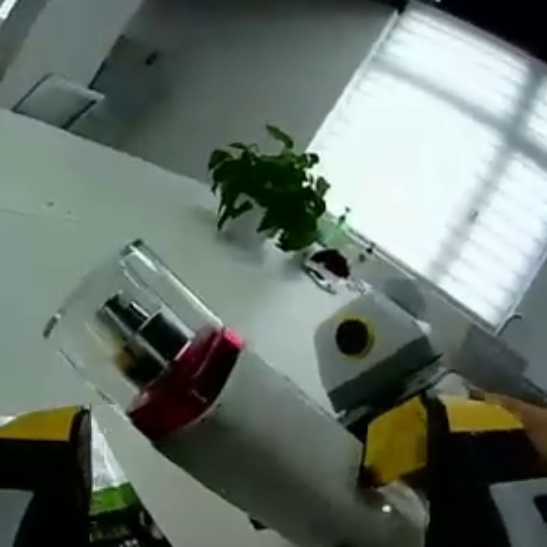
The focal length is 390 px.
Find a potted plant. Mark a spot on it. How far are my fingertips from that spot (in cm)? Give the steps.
Where the fingertips would meet: pixel (252, 375), depth ≈ 12.4 cm
Potted plant: pixel (253, 178), depth ≈ 103.6 cm
Ahead = object depth - fingertip depth = 103.6 - 12.4 = 91.2 cm
Right of the fingertips ≈ -1.5 cm
Down from the fingertips ≈ -17.9 cm
Distance = √(ahead² + right² + down²) = √(91.2² + (-1.5)² + (-17.9)²) = 93.0 cm
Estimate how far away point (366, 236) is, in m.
2.431
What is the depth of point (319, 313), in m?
0.895
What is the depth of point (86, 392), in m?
0.272
